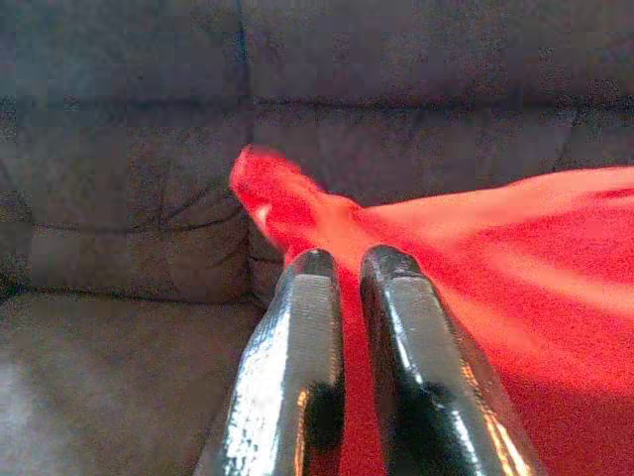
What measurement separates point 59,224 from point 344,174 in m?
0.46

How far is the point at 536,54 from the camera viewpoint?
41.8 cm

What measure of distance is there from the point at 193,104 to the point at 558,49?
1.443 feet

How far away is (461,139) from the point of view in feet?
1.57

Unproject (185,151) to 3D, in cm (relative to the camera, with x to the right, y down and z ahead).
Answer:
(-19.0, -12.0, 56.8)

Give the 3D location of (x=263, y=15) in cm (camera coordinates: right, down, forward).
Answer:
(-6.8, -26.0, 47.4)

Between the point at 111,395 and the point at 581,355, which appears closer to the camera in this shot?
the point at 581,355

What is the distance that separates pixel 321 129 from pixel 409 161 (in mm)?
119

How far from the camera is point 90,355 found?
0.57 metres

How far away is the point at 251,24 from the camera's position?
482mm

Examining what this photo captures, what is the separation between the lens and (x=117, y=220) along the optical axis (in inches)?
24.26

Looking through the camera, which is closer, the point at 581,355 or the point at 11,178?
the point at 581,355

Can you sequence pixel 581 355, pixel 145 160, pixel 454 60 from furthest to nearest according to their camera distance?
pixel 145 160
pixel 454 60
pixel 581 355

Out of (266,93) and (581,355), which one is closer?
(581,355)

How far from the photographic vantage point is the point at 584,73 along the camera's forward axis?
16.58 inches

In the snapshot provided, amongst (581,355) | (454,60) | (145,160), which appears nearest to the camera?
(581,355)

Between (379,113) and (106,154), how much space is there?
394 millimetres

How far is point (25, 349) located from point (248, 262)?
355 mm

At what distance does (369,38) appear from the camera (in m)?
0.45

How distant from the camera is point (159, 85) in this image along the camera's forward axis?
53.8cm

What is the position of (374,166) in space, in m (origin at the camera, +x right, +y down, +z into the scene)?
(0.068, -0.088, 0.508)

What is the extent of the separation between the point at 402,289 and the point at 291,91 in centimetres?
48.4

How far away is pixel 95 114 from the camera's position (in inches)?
22.57
